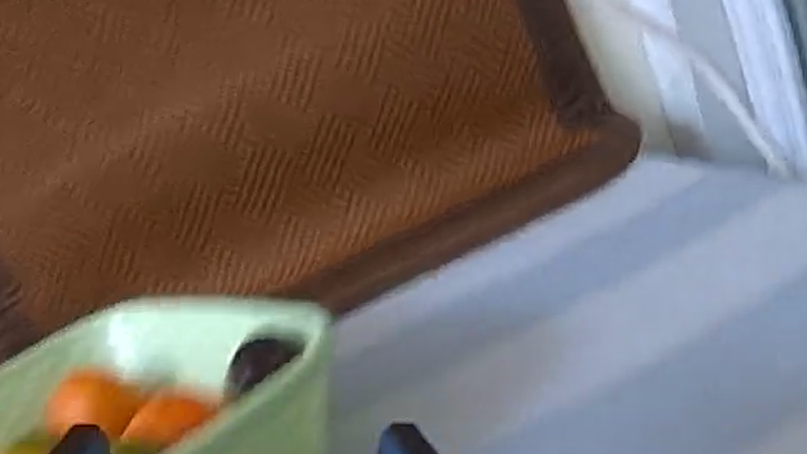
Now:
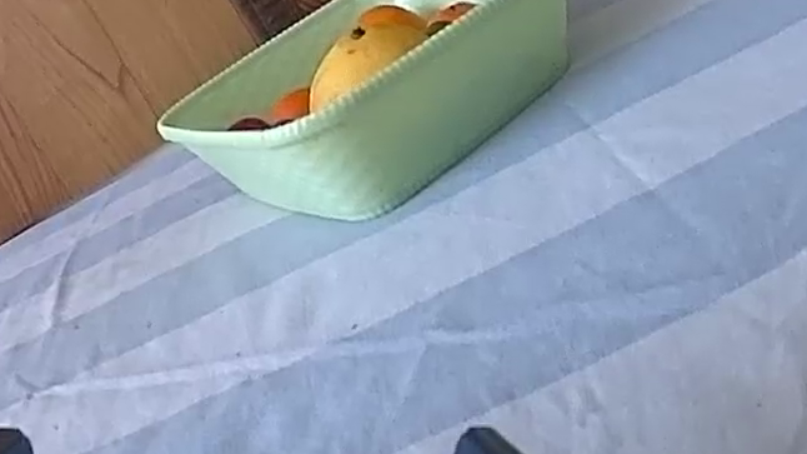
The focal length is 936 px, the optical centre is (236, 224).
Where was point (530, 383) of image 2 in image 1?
out of view
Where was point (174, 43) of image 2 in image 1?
out of view
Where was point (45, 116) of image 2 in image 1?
out of view
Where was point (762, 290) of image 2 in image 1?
out of view
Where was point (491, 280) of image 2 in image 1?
out of view
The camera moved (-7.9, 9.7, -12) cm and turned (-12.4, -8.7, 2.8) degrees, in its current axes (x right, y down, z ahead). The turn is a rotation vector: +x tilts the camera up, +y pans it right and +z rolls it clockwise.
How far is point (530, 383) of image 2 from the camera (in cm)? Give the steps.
Same point in image 1: out of view, so can't triangulate
Estimated depth ≈ 24.4 cm
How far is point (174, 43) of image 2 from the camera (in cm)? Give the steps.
Same point in image 1: out of view, so can't triangulate
Estimated depth ≈ 65.7 cm
